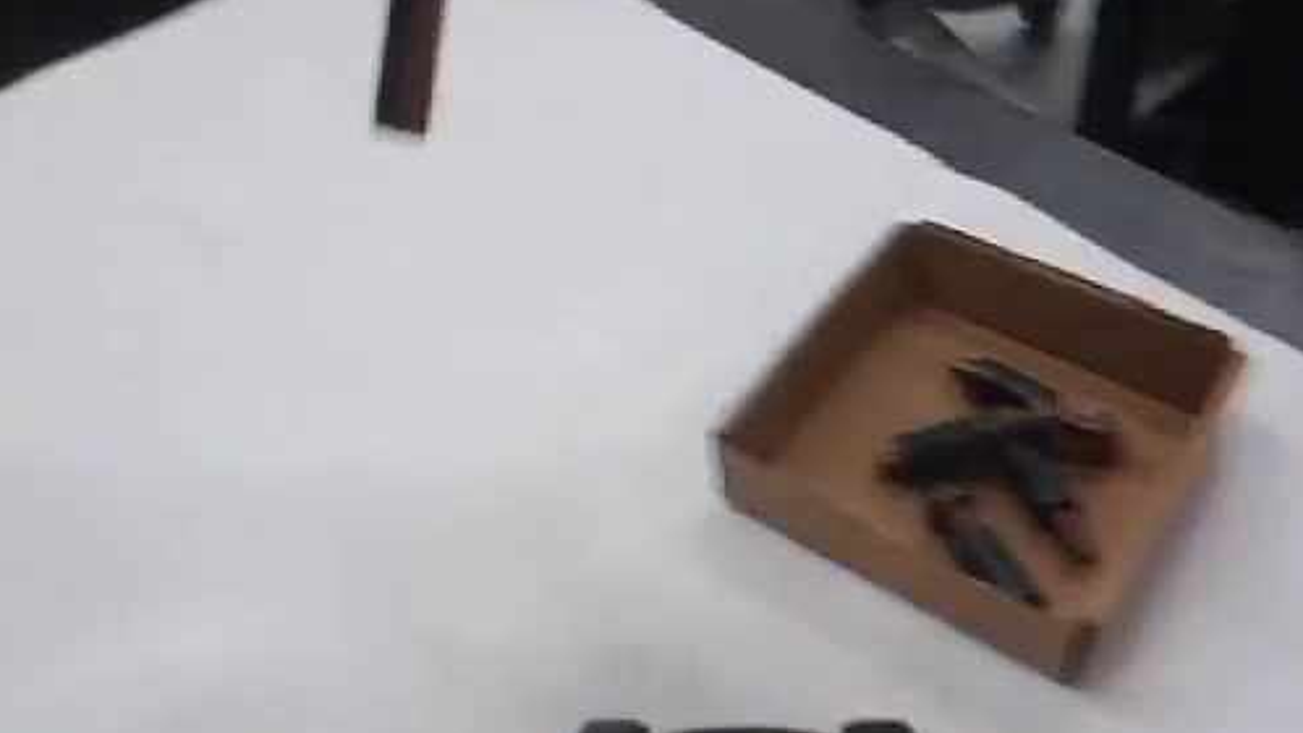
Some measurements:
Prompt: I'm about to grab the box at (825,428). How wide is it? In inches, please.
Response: 6.4 inches

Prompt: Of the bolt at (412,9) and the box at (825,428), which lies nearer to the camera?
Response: The bolt

